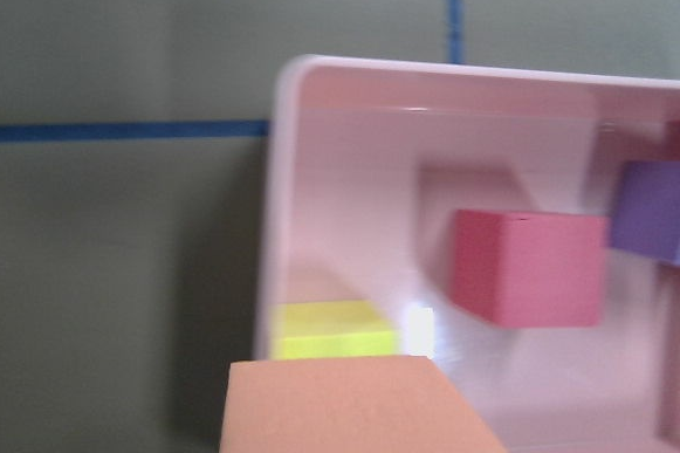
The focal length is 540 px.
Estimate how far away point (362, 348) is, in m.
0.283
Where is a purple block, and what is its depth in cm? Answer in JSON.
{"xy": [647, 210], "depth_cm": 35.0}
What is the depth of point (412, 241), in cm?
34.6
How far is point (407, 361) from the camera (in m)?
0.165
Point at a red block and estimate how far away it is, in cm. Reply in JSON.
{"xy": [528, 268], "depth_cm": 29.5}
